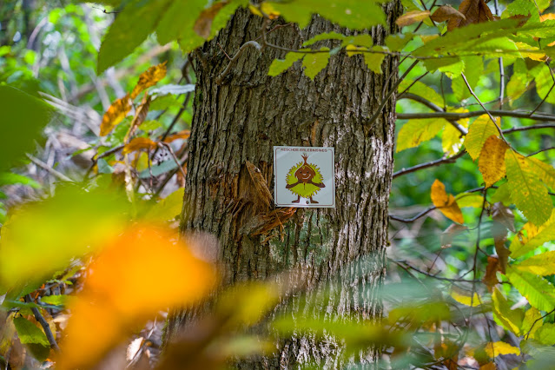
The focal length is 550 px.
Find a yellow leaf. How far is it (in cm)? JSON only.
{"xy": [492, 160], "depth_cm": 86.2}
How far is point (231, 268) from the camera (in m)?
0.76
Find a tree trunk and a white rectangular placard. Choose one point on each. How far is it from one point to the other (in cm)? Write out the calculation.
Tree trunk: at (292, 122), depth ≈ 78.0 cm
White rectangular placard: at (304, 176), depth ≈ 77.2 cm
Difference in the image plane ≈ 7.9 cm
Depth difference = 78.0 − 77.2 = 0.8 cm
Total distance = √(difference in the image plane² + depth difference²) = √(7.9² + 0.8²) = 7.9 cm
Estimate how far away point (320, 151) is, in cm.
78.2
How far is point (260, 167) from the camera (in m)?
0.77
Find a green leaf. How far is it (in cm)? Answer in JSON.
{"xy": [419, 132], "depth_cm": 107.2}
